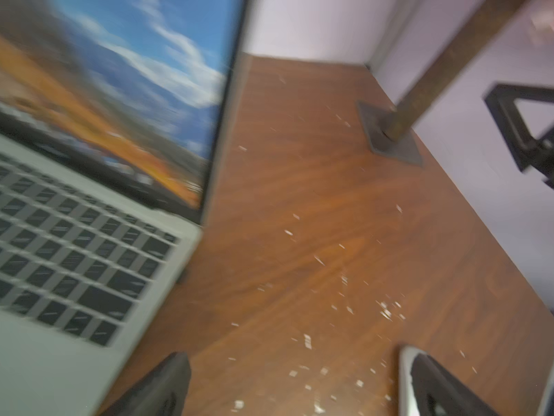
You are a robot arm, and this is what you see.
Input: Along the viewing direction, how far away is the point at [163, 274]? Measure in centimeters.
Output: 23.6 centimeters
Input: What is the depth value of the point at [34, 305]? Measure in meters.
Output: 0.196 meters
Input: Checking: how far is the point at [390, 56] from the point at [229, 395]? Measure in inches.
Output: 30.6 inches
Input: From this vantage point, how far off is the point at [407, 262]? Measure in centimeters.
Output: 35.6 centimeters
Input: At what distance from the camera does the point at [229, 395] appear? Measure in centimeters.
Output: 20.3 centimeters
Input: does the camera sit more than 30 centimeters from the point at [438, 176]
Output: yes
